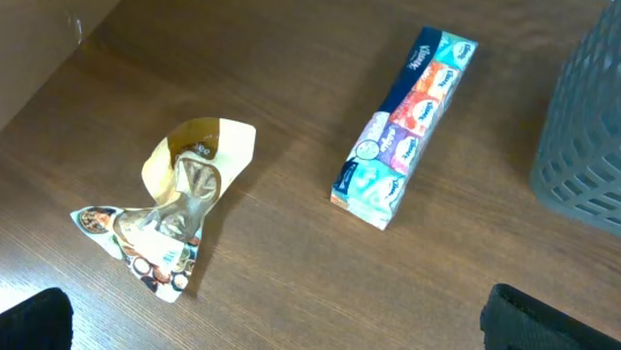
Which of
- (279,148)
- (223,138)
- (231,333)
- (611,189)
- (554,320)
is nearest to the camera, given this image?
(554,320)

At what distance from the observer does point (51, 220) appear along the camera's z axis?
0.455 meters

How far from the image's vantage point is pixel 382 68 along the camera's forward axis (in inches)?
21.12

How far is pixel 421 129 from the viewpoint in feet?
1.427

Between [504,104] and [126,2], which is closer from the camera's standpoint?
[504,104]

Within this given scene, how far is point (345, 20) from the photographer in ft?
1.879

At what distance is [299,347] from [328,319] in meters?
0.042

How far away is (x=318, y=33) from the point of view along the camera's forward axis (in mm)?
564

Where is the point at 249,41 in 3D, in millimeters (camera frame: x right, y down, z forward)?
(-91, -200, 560)

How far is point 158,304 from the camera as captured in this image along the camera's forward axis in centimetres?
41.7

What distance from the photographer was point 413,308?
41.3cm

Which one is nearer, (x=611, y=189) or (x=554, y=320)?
(x=554, y=320)

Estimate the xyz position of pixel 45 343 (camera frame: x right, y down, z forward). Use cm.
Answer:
(-6.1, 3.9, 8.3)

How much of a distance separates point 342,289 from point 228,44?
1.261ft

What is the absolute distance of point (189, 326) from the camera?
407 mm

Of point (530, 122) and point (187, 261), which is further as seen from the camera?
point (530, 122)

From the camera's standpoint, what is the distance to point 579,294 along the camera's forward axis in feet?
1.371

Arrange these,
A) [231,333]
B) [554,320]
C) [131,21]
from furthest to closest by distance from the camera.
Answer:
[131,21]
[231,333]
[554,320]

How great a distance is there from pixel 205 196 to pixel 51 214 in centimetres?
20.4

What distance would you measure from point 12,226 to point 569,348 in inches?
22.44

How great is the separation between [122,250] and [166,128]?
0.179 m

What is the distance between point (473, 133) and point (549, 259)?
6.76 inches

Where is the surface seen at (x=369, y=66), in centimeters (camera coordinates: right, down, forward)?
(8.3, -15.4, 53.9)
